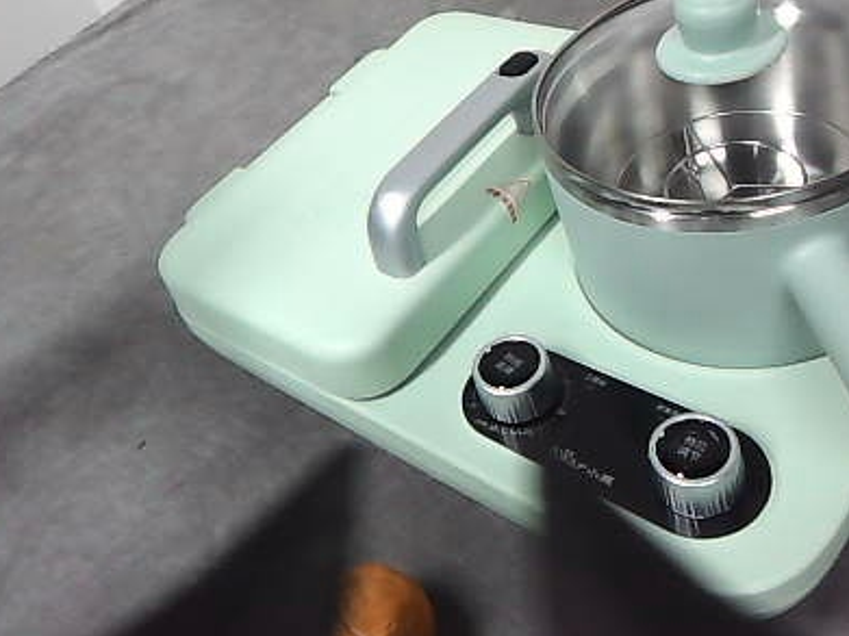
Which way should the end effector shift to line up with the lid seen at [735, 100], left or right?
It's right for the lid seen at [735, 100].
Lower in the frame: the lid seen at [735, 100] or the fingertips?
The fingertips are lower in the frame.
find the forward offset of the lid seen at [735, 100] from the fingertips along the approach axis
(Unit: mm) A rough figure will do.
It's 299 millimeters.
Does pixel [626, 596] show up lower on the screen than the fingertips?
Yes.
